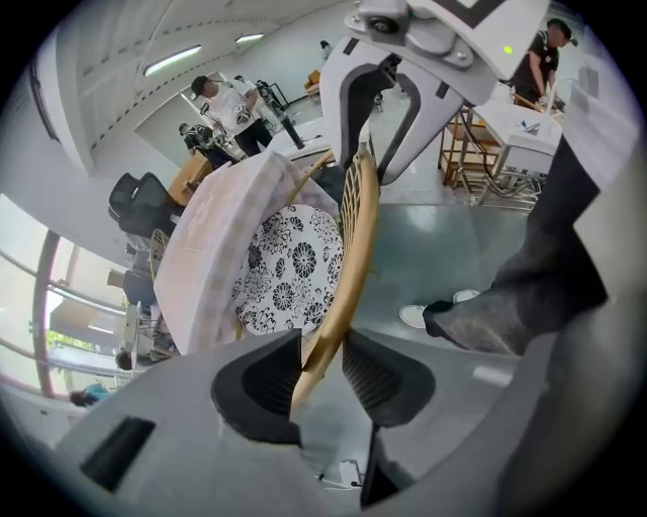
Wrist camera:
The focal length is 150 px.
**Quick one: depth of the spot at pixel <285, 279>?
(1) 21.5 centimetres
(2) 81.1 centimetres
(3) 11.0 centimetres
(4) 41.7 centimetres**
4

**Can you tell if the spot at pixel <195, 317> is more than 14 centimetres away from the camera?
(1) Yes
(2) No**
1

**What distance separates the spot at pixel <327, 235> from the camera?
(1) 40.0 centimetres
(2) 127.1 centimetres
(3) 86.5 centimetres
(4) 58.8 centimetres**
1

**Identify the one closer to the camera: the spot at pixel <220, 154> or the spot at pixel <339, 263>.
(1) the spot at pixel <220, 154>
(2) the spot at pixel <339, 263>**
2

